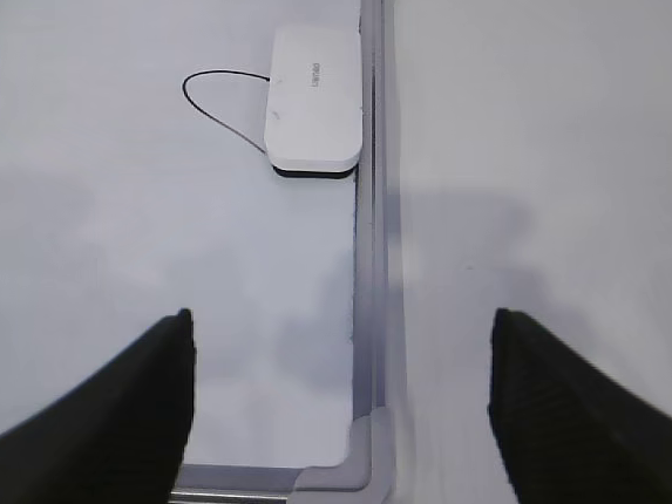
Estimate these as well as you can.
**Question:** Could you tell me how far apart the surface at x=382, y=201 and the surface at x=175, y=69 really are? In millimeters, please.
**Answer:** about 188 mm

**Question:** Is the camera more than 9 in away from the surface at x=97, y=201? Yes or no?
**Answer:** yes

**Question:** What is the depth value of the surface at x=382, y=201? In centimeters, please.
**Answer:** about 35.9 cm

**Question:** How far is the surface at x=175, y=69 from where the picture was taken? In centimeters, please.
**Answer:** about 42.0 cm

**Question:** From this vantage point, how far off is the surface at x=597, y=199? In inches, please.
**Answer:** about 14.6 in

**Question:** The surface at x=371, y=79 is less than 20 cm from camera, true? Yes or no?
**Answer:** no

